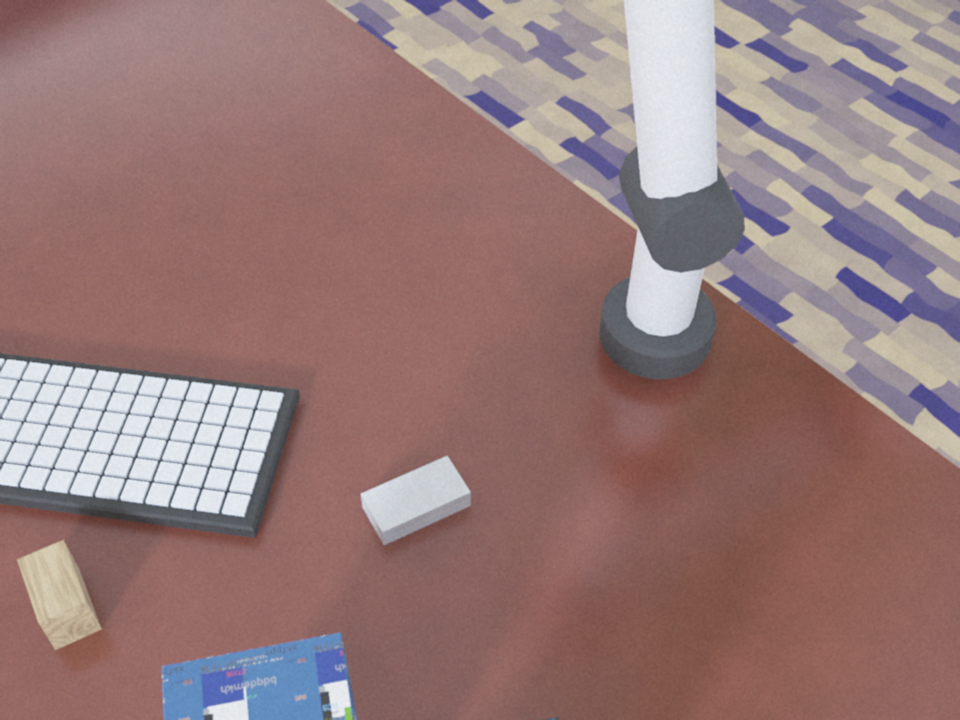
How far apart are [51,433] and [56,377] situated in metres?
0.055

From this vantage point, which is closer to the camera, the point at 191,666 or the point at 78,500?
the point at 191,666

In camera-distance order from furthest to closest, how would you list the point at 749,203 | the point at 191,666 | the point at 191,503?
the point at 749,203, the point at 191,503, the point at 191,666

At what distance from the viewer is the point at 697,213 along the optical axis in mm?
798

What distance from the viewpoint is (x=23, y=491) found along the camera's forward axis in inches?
33.19

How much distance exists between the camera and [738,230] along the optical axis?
820mm

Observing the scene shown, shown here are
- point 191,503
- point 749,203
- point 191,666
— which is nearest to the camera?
point 191,666

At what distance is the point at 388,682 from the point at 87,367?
14.16 inches

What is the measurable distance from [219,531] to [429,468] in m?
0.158

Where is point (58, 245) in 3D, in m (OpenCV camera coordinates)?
(-0.374, -0.102, 1.024)

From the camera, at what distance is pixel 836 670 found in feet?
2.538

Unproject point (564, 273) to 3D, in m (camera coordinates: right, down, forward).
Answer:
(0.074, -0.075, 1.006)

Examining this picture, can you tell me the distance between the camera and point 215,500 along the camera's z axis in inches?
32.90

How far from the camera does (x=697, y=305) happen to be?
936 millimetres

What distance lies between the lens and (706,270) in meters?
2.249

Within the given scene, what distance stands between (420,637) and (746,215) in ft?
5.693

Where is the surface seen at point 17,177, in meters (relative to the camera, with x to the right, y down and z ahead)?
(-0.433, -0.171, 1.081)

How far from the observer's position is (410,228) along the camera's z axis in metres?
1.040

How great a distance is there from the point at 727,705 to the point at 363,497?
11.36 inches

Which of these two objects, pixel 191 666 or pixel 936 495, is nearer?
pixel 191 666

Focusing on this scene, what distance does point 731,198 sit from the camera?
0.804m

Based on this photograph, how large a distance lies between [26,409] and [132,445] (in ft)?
0.308
